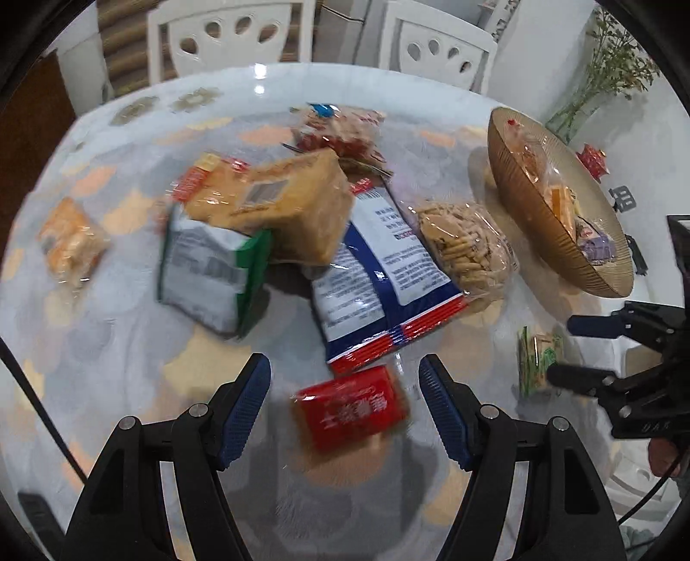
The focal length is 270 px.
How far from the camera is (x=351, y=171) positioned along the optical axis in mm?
202

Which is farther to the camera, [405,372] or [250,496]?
[405,372]

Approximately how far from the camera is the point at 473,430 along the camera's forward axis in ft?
0.219

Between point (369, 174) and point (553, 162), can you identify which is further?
point (553, 162)

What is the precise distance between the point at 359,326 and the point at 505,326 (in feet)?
0.419

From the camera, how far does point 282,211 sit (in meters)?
0.112

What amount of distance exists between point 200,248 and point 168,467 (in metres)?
0.129

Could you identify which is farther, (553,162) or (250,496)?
(553,162)

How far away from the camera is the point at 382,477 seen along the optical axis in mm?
127

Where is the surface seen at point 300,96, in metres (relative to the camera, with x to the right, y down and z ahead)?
(-0.053, -0.249, 0.274)

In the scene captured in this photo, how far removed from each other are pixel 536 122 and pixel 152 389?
0.502 m

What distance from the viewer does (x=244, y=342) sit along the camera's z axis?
14.4cm

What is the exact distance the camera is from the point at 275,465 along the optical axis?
0.394 ft

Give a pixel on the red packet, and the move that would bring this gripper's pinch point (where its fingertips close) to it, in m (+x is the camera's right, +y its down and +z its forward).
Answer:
(352,410), offset (0.006, 0.030, 0.000)

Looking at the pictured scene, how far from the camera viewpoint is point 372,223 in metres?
0.157

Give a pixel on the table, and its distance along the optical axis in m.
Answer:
[259, 89], 0.273 m

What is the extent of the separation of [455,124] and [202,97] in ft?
1.197

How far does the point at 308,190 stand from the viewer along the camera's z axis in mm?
115

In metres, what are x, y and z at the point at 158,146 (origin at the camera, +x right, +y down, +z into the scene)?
(-0.184, -0.142, 0.189)
